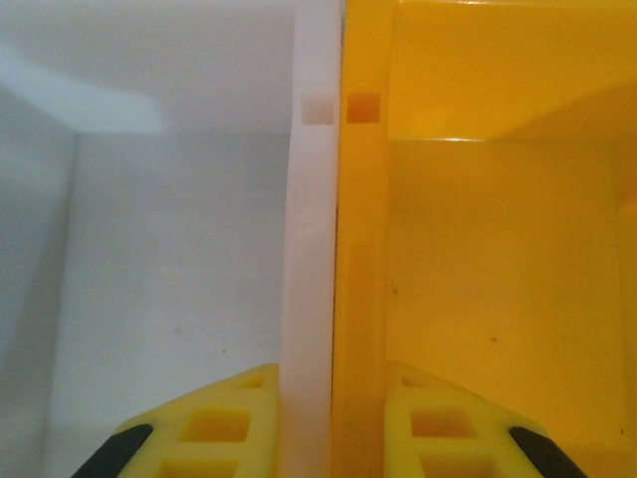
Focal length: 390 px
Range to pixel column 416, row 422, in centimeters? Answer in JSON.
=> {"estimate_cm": 6.6}
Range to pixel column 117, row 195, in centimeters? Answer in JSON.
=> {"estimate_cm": 16.5}
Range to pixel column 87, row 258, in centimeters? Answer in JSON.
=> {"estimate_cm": 16.2}
